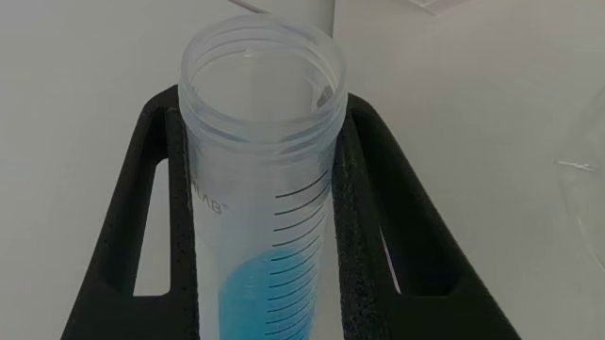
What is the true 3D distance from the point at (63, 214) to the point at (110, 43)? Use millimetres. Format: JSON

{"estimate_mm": 114}

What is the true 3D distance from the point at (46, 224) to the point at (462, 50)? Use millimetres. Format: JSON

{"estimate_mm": 270}

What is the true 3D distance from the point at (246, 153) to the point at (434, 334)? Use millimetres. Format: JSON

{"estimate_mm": 48}

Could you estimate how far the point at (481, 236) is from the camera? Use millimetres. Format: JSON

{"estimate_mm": 355}

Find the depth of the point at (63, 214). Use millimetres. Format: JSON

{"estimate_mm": 334}

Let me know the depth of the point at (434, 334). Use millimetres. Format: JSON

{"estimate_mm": 76}

